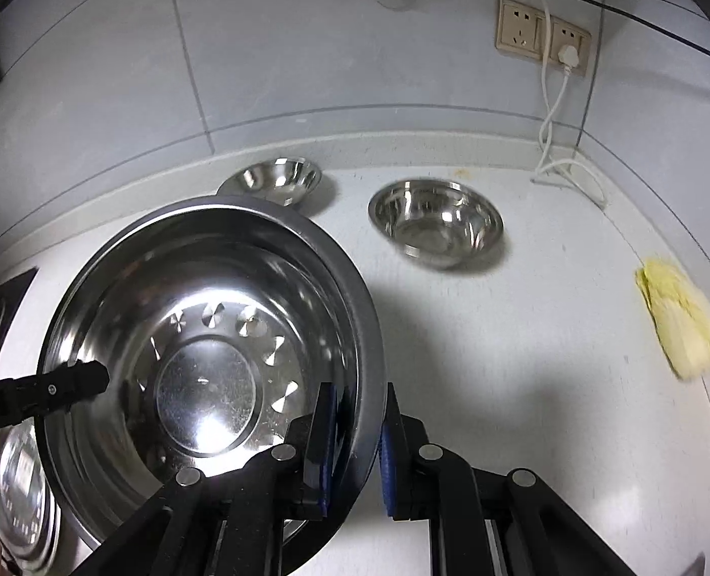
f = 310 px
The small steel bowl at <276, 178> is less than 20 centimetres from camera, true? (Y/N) N
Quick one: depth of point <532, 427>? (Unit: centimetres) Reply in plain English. Along the camera's viewing axis, point <532, 427> is 17.7 centimetres out.
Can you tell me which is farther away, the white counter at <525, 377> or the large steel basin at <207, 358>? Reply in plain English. Of the two, the white counter at <525, 377> and the large steel basin at <207, 358>, the farther is the white counter.
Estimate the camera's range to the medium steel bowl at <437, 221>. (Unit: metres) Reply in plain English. The medium steel bowl at <437, 221> has a depth from the camera of 0.309 metres.
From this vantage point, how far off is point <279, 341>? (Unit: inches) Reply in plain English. Point <279, 341> has a depth from the camera of 6.2 inches.
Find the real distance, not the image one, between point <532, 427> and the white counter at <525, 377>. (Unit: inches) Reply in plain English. The direct distance between point <532, 427> and the white counter at <525, 377> works out to 1.6 inches.
